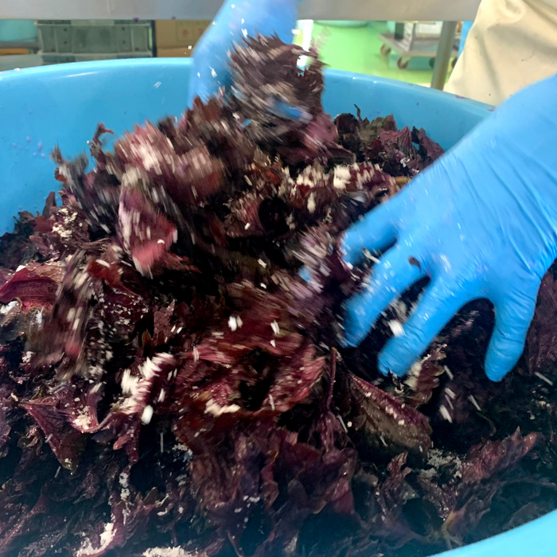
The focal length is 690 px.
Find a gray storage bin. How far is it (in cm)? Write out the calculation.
Pixel: (95, 37)
Edges: (38, 36), (152, 37)
Span in pixels = √((152 - 38)² + (37 - 36)²) = 114 px
Real span ≈ 52.0 cm
Distance = focal length · real span / span in pixels = 690 · 52.0 / 114 = 314.7 cm
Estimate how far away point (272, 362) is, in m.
1.82
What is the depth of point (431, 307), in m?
1.87
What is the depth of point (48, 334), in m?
1.84
